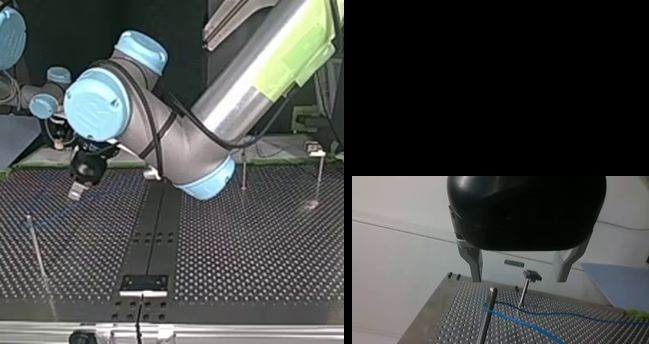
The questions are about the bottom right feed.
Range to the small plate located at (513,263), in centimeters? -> 123.9 centimeters.
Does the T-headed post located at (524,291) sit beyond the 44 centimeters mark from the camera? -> Yes.
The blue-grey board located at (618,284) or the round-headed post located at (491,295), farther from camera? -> The blue-grey board.
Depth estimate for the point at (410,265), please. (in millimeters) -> 1219 millimeters.
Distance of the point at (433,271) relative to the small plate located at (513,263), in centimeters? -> 46.9 centimeters.
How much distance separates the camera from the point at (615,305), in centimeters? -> 85.6 centimeters.
